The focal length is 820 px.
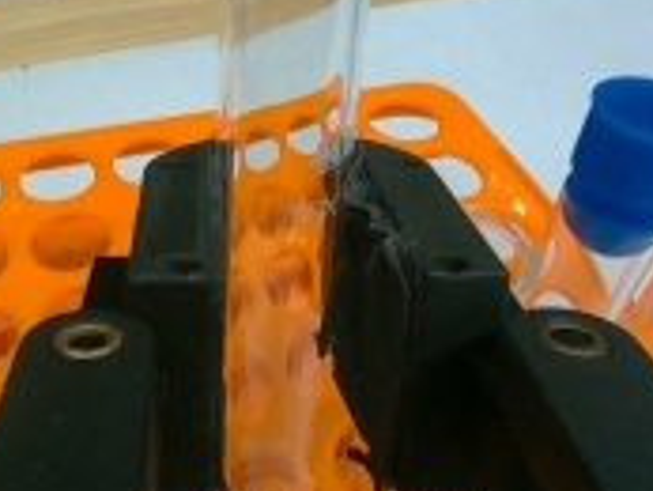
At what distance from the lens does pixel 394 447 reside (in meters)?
0.084

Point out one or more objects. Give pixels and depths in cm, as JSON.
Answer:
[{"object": "test tube", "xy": [284, 202], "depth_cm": 8.2}]

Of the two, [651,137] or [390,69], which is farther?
[390,69]

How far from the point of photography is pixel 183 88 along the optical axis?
298 millimetres

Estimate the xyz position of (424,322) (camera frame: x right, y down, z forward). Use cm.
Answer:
(0.8, 0.7, 7.7)

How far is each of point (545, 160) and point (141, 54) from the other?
154 millimetres

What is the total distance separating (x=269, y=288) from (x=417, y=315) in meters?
0.018

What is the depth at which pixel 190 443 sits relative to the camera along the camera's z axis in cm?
8.4

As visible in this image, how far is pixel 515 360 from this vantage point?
7.4 cm

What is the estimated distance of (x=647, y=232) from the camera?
11.3 centimetres

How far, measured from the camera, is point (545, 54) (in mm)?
339

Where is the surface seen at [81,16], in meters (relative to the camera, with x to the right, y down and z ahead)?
(-0.115, -0.107, 0.367)

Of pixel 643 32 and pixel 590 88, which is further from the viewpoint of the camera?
pixel 643 32

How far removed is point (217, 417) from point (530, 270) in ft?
0.374

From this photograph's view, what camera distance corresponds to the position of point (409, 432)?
8.2cm

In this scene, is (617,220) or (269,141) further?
(617,220)

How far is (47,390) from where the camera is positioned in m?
0.063
